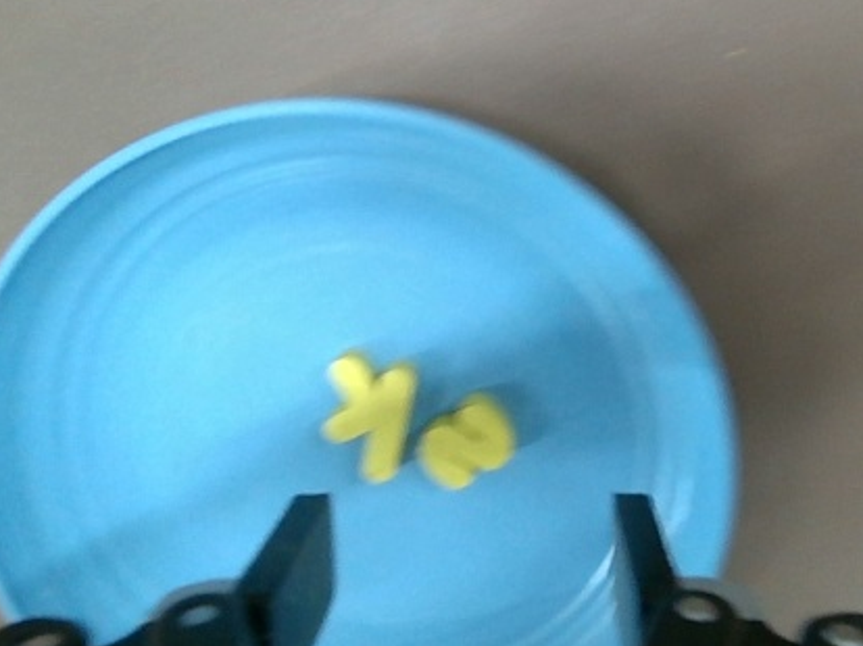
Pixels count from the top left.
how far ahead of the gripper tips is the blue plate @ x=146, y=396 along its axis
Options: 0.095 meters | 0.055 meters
0.055 meters
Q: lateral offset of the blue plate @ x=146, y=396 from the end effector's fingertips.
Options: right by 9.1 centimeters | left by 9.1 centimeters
left by 9.1 centimeters
